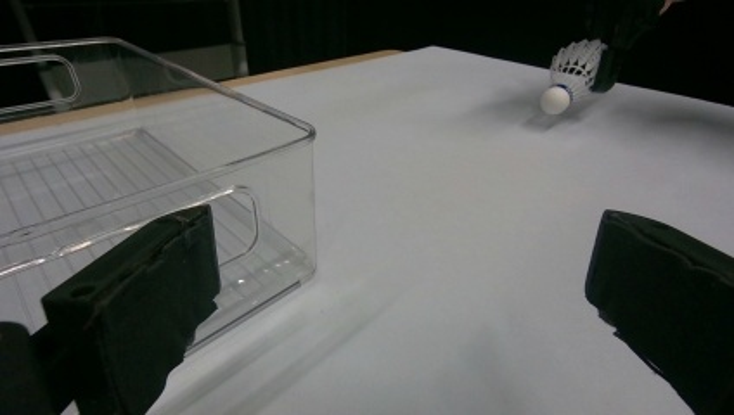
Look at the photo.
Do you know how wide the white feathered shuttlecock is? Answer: Just about 41 mm.
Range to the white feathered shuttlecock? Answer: 371 mm or so.
